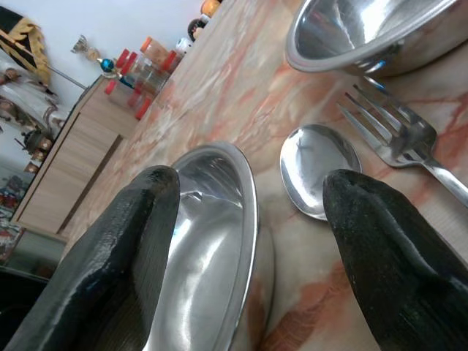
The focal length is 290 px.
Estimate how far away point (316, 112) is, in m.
0.192
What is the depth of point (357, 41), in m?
0.166
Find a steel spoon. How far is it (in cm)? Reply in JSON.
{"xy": [318, 170], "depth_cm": 14.2}
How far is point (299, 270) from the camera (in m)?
0.141
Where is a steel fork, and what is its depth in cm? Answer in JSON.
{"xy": [398, 143], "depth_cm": 12.8}
